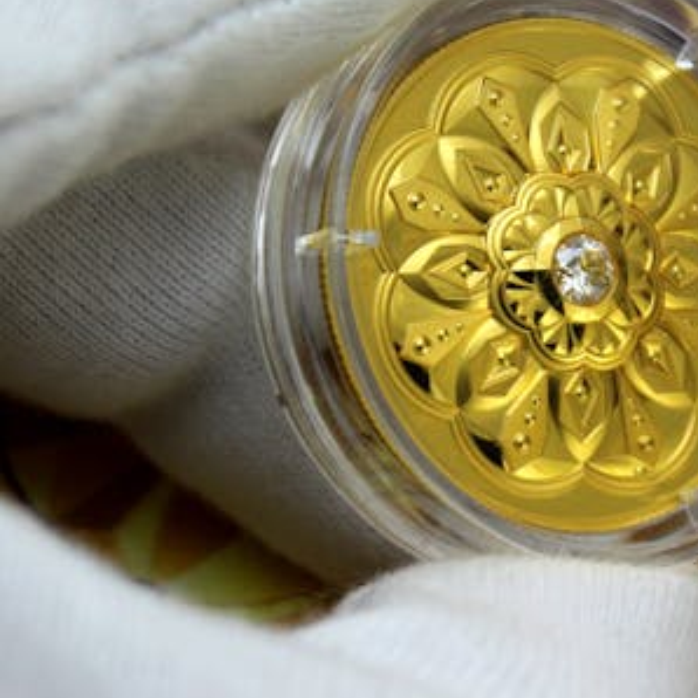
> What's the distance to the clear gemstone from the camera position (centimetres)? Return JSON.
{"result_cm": 13.3}
